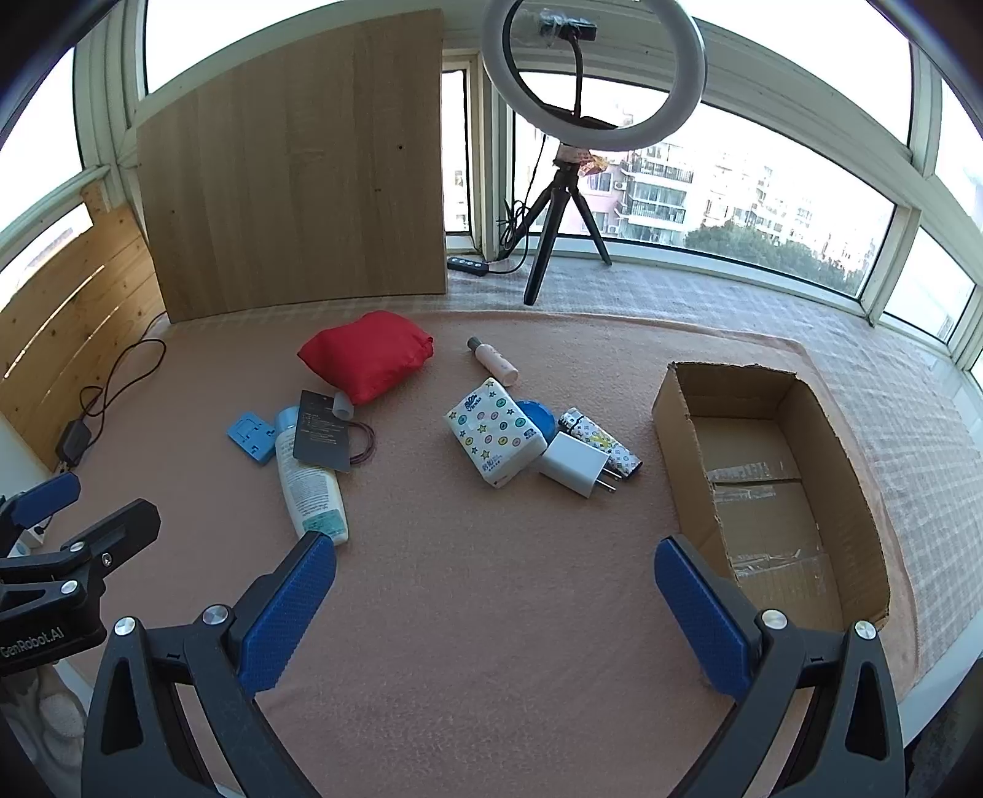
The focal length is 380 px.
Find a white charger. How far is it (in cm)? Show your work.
Pixel: (568, 461)
Opposite edges: (569, 487), (591, 447)
Apparent size = sqrt((591 - 569)^2 + (487 - 447)^2) = 46 px
Physical size ≈ 3.7 cm
Distance from the camera = focal length * physical size / apparent size = 380 * 3.7 / 46 = 30.6 cm
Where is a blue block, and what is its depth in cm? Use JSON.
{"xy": [254, 436], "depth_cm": 32.2}
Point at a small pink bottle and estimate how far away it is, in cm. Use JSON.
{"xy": [489, 358], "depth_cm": 37.1}
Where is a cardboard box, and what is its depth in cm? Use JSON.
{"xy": [766, 488], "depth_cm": 27.8}
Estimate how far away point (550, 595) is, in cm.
24.0
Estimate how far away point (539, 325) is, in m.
0.433
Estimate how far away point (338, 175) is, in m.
0.376
